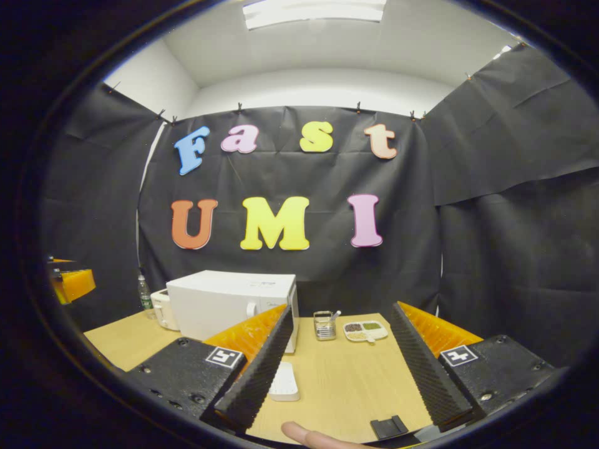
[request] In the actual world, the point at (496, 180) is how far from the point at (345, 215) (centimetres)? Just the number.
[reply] 78.2
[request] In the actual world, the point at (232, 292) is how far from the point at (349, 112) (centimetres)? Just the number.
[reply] 134.1
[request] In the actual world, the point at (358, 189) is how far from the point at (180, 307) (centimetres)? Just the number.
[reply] 104.1
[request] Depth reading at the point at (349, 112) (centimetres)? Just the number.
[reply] 113.3
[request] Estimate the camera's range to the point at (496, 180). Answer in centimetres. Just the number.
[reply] 49.6
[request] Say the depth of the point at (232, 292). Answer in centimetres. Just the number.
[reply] 56.8
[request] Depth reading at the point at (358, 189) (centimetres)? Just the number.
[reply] 104.5
